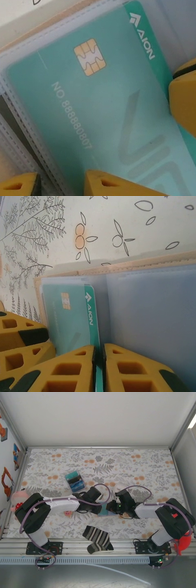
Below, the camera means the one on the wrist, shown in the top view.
What's the depth of the teal credit card near (100, 106) in this frame, in millimeters? -> 96 mm from the camera.
Estimate depth: the point at (18, 190). Report lengths in millimeters. -> Looks like 74 mm.
The teal credit card near (100, 106) from the point at (85, 8), distance, in millimeters? -> Close to 39 mm.
Now find how far the point at (168, 46) is from the point at (116, 108). Report lengths in millimeters. -> approx 37 mm
Work out how far the point at (168, 46) is from the camera's viewpoint. Report lengths in millimeters. -> It's about 115 mm away.
Find the distance between the point at (18, 190) and the point at (41, 35). Report lengths in millimeters. -> About 54 mm, straight-line.
Tell me the distance between the camera and the point at (116, 108). Report lengths in millimeters. -> I'd estimate 99 mm.
Guess how far the point at (23, 110) is from the lens. Report lengths in millimeters. -> 88 mm or so.
